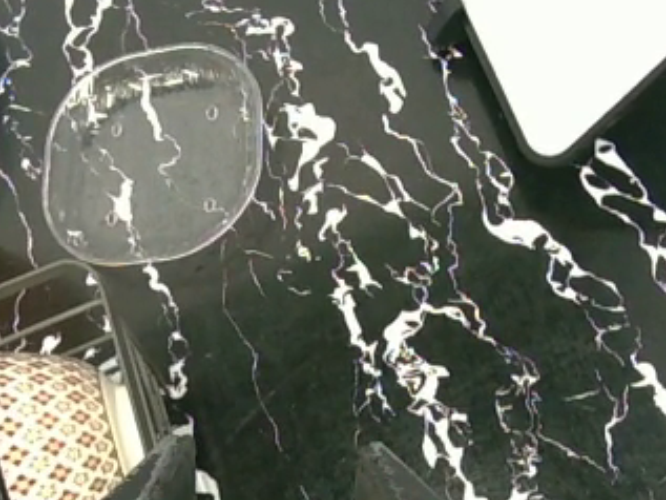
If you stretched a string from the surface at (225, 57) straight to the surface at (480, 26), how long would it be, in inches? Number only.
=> 6
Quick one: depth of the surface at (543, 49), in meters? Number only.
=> 0.43
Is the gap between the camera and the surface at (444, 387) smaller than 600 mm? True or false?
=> True
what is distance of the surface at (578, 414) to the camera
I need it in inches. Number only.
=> 16
